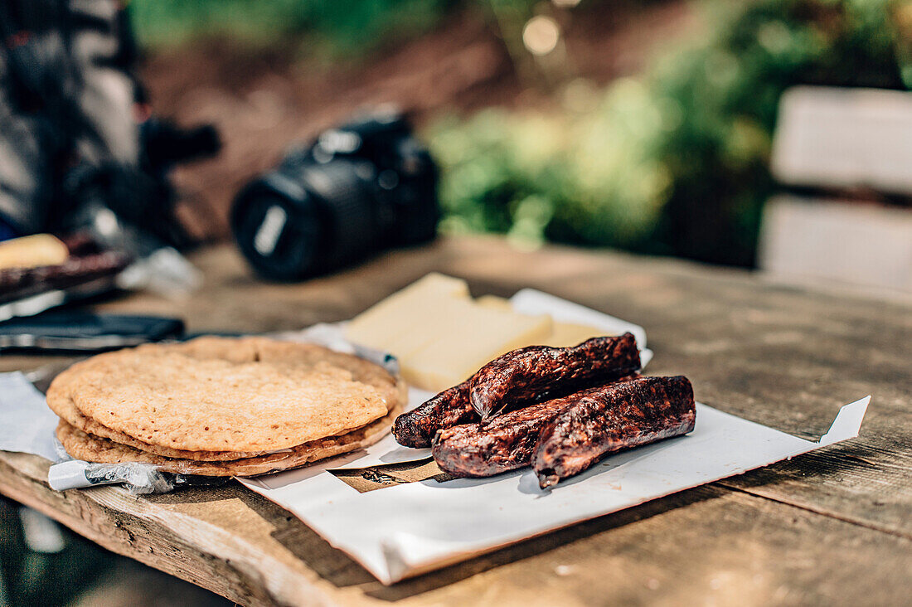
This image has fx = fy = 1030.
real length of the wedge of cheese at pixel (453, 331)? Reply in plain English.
The estimate for the length of the wedge of cheese at pixel (453, 331) is 13 centimetres.
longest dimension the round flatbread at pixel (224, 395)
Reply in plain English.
At full length, the round flatbread at pixel (224, 395) measures close to 15 centimetres.
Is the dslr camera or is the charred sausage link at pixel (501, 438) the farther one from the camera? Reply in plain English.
Between the charred sausage link at pixel (501, 438) and the dslr camera, the one that lies farther from the camera is the dslr camera.
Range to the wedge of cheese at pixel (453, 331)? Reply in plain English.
The z-distance from the camera to the wedge of cheese at pixel (453, 331) is 51 centimetres.
